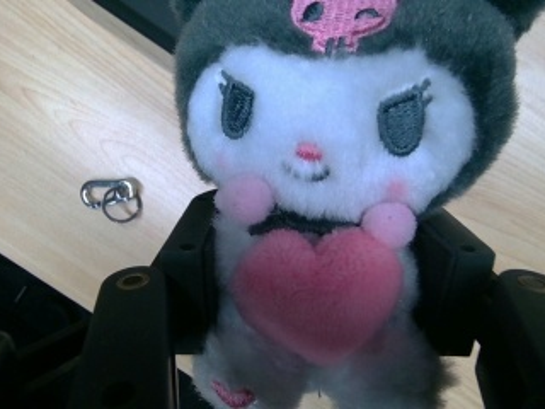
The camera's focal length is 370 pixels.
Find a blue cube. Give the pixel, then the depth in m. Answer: This photo doesn't show any blue cube.
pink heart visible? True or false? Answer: true
